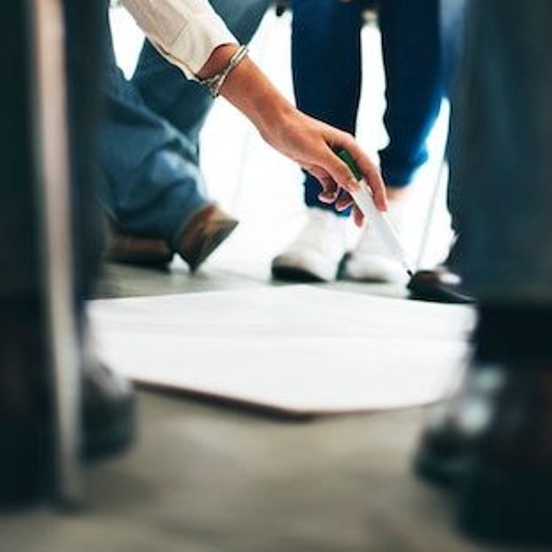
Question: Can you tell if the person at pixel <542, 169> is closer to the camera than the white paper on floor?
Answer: Yes.

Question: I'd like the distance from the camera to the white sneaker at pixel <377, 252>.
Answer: About 7.6 feet.

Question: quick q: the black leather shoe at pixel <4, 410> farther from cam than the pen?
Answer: No.

